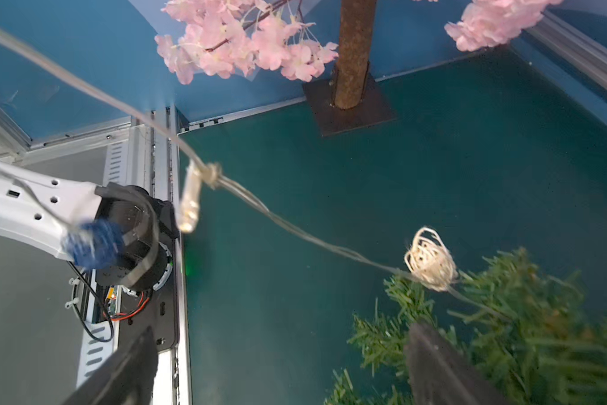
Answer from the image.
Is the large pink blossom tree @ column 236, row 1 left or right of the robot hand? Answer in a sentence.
I'm going with left.
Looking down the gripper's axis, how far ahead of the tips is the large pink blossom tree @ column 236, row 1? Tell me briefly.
Approximately 33.6 centimetres.
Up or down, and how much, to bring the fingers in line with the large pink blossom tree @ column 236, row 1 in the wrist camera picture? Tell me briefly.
10.1 centimetres up.
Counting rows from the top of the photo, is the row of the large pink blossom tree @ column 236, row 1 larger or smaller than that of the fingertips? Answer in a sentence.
The row number is smaller for the large pink blossom tree @ column 236, row 1.
